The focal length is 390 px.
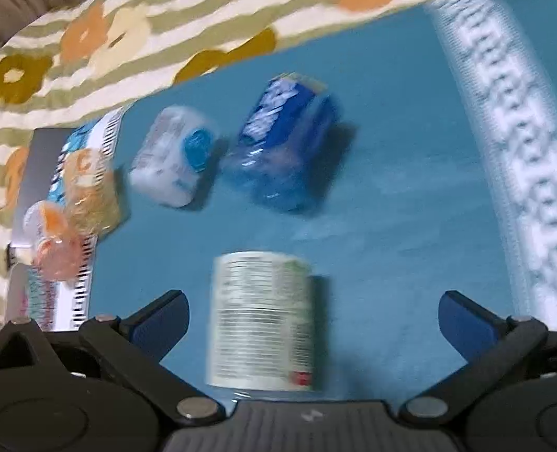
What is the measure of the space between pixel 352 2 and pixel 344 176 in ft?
1.601

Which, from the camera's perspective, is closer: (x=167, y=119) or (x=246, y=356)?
(x=246, y=356)

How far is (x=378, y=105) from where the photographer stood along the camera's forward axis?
0.300 metres

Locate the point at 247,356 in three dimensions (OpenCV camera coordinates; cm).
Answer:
(-1.8, 7.3, 21.0)

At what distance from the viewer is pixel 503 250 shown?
22.1cm

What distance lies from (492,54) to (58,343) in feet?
1.126

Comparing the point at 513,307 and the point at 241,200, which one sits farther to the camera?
the point at 241,200

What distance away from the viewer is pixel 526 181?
22.7 centimetres

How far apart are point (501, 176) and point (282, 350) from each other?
18.5 centimetres

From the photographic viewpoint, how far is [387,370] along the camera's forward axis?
0.229 metres

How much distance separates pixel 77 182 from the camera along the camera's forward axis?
35.7cm

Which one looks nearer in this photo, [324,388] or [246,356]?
[246,356]

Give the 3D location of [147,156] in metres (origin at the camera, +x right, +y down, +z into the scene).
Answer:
(-0.110, -0.057, 0.309)

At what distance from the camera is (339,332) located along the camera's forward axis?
0.826 ft

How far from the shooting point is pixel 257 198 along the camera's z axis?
29.7 centimetres

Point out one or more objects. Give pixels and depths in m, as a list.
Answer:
- cup (263,320): 0.217 m

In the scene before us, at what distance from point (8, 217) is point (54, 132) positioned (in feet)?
1.050

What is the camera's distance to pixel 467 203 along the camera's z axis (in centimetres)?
24.2
